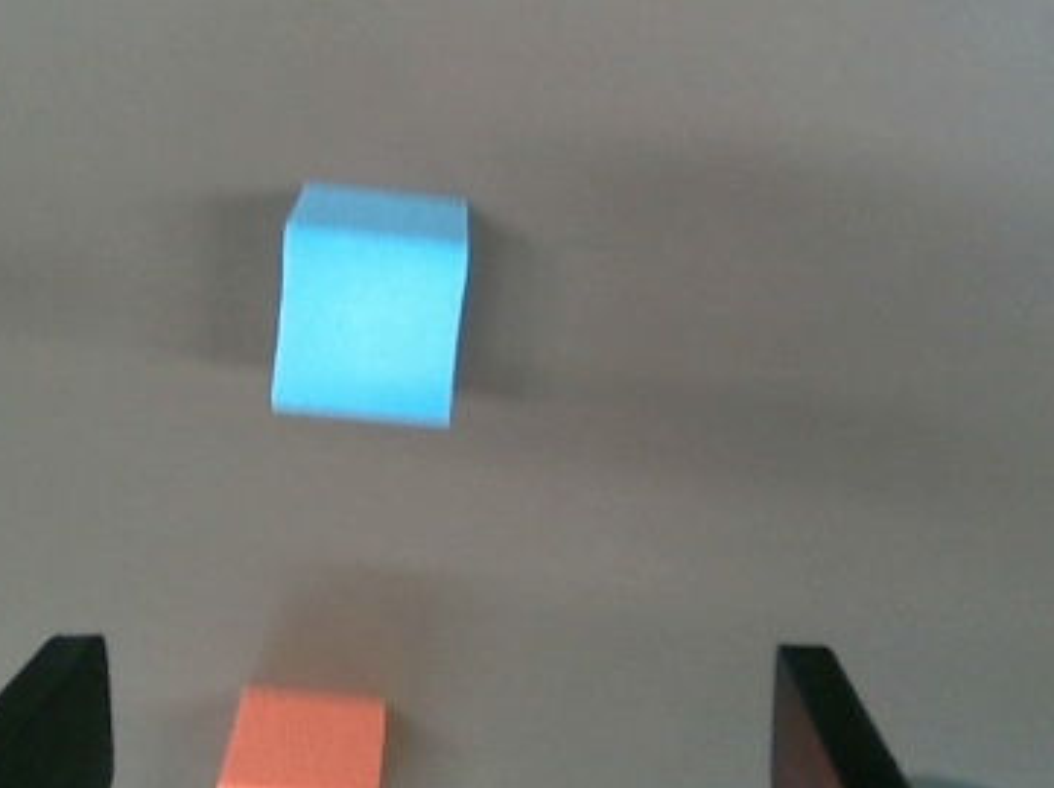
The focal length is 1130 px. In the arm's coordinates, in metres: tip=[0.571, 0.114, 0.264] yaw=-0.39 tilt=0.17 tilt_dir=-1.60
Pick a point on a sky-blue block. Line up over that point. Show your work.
Sky-blue block: pixel (375, 261)
Going straight down, the gripper lands at: (446, 268)
Error right in the image ≈ -0.023 m
Error up in the image ≈ 0.003 m
Image right, in the arm's axes = (cos(yaw), sin(yaw)) = (cos(-0.39), sin(-0.39)) = (0.925, -0.380)
Image up, in the arm's axes = (-sin(yaw), cos(yaw)) = (0.380, 0.925)
Move = error right · image right + error up · image up = -0.023 · (0.925, -0.380) + 0.003 · (0.380, 0.925) = (-0.020, 0.012) m
Target = tip + move = (0.571, 0.114) + (-0.020, 0.012) = (0.551, 0.126) m
Distance to move = √((-0.020)² + 0.012²) = 0.023 m
Already lined up (within 0.02 m)? 0.023 ≥ 0.02, so no
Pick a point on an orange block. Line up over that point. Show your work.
Orange block: pixel (302, 771)
Going straight down, the gripper lands at: (446, 268)
Error right in the image ≈ -0.062 m
Error up in the image ≈ -0.207 m
Image right, in the arm's axes = (cos(yaw), sin(yaw)) = (cos(-0.39), sin(-0.39)) = (0.925, -0.380)
Image up, in the arm's axes = (-sin(yaw), cos(yaw)) = (0.380, 0.925)
Move = error right · image right + error up · image up = -0.062 · (0.925, -0.380) + (-0.207) · (0.380, 0.925) = (-0.136, -0.168) m
Target = tip + move = (0.571, 0.114) + (-0.136, -0.168) = (0.435, -0.054) m
Distance to move = √((-0.136)² + (-0.168)²) = 0.216 m
Already lined up (within 0.02 m)? 0.216 ≥ 0.02, so no
